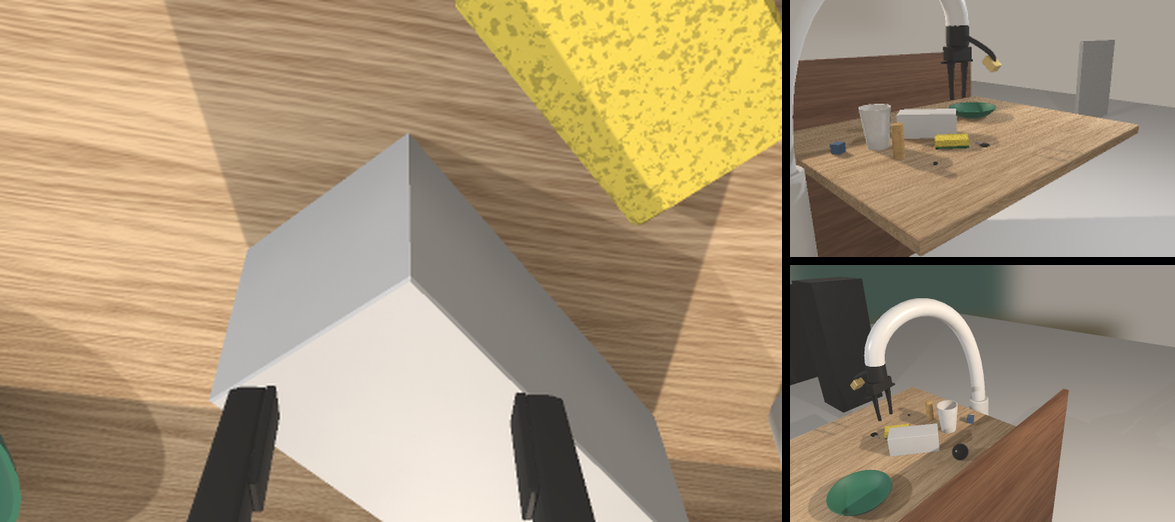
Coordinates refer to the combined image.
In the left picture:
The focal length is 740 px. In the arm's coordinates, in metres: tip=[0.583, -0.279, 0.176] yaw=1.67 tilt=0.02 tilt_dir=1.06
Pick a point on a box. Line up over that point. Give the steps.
Box: pixel (433, 381)
Going straight down, the gripper lands at: (397, 115)
Offset right in the picture ~ 0.011 m
Offset up in the picture ~ -0.041 m
Picture right, in the arm's axes = (cos(yaw), sin(yaw)) = (cos(1.67), sin(1.67)) = (-0.099, 0.995)
Picture up, in the arm's axes = (-sin(yaw), cos(yaw)) = (-0.995, -0.099)
Move = offset right * picture right + offset up * picture up = 0.011 * (-0.099, 0.995) + (-0.041) * (-0.995, -0.099) = (0.040, 0.015) m
Goal = tip + move = (0.583, -0.279) + (0.040, 0.015) = (0.623, -0.264) m
Length of the move = sqrt(0.040**2 + 0.015**2) = 0.043 m
Lined up to begin with (within 0.02 m)? 0.043 >= 0.02, so no
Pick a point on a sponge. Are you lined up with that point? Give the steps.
Sponge: pixel (639, 38)
Going straight down, the gripper lands at: (397, 115)
Offset right in the picture ~ 0.061 m
Offset up in the picture ~ 0.033 m
Picture right, in the arm's axes = (cos(yaw), sin(yaw)) = (cos(1.67), sin(1.67)) = (-0.099, 0.995)
Picture up, in the arm's axes = (-sin(yaw), cos(yaw)) = (-0.995, -0.099)
Move = offset right * picture right + offset up * picture up = 0.061 * (-0.099, 0.995) + 0.033 * (-0.995, -0.099) = (-0.039, 0.057) m
Goal = tip + move = (0.583, -0.279) + (-0.039, 0.057) = (0.544, -0.222) m
Length of the move = sqrt((-0.039)**2 + 0.057**2) = 0.069 m
Lined up (within 0.02 m)? 0.069 >= 0.02, so no
